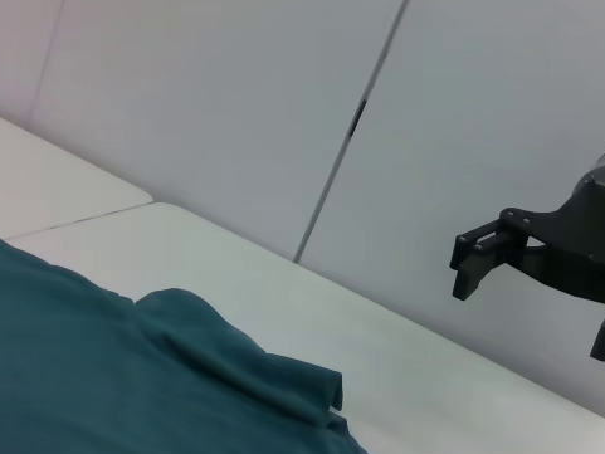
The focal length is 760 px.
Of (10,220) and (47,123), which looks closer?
(10,220)

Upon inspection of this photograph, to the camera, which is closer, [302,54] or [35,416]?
[35,416]

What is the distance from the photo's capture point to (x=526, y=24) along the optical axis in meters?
0.775

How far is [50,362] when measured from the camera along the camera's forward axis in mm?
493

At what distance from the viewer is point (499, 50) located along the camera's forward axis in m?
0.786

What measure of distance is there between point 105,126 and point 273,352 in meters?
0.432

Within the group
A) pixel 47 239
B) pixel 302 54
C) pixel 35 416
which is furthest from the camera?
pixel 302 54

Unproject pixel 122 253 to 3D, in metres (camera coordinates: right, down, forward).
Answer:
(-0.168, 0.025, 0.715)

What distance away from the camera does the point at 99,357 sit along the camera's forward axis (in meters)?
0.521

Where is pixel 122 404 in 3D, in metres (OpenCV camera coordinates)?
(-0.113, 0.112, 0.480)

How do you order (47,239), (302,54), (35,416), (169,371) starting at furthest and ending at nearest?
(302,54), (47,239), (169,371), (35,416)

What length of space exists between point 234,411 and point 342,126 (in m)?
0.413

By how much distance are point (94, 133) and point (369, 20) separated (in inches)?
14.29

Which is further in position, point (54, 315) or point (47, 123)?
point (47, 123)

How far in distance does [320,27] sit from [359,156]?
0.473ft

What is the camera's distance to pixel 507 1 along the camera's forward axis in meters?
0.776

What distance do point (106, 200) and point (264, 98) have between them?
0.686 feet

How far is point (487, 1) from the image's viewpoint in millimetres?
782

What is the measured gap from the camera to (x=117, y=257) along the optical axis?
702mm

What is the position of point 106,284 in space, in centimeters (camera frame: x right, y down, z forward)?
(-16.4, 4.8, 63.7)

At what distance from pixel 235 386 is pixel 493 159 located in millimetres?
402

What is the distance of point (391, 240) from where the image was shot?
85.3 centimetres

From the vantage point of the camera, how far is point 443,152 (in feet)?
2.690
